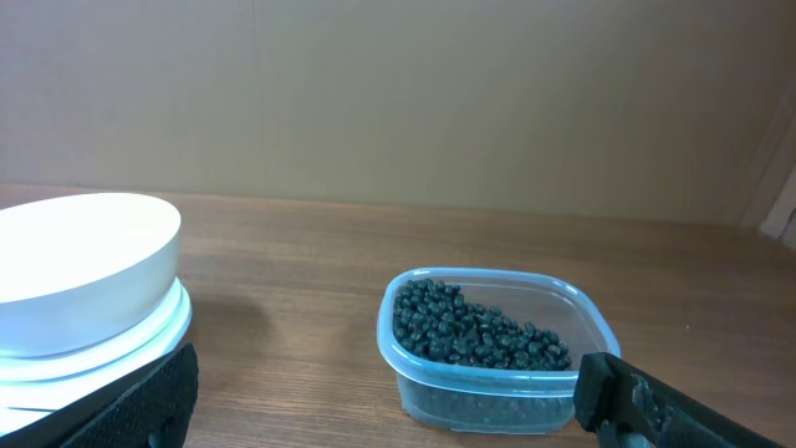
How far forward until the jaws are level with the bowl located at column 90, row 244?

10.1in forward.

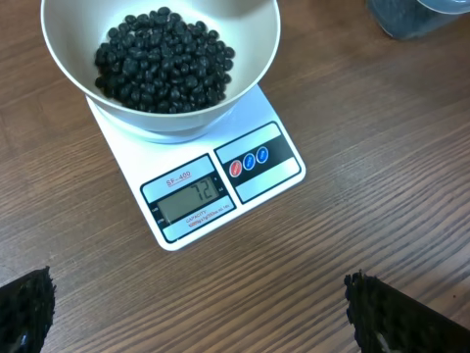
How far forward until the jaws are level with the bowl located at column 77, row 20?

8.3in forward.

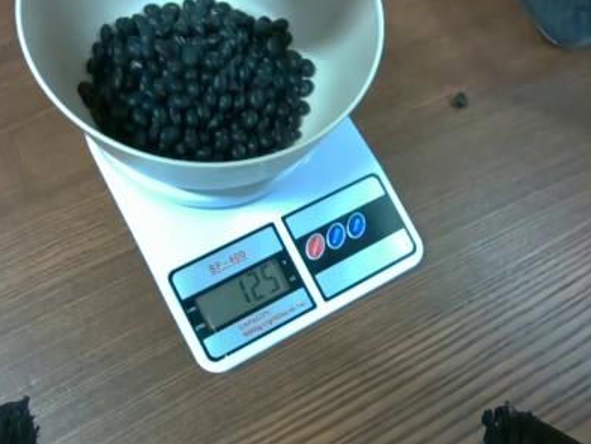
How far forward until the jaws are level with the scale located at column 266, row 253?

7.2in forward.

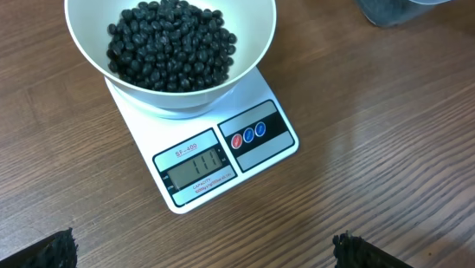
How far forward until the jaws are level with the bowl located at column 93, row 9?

8.0in forward.

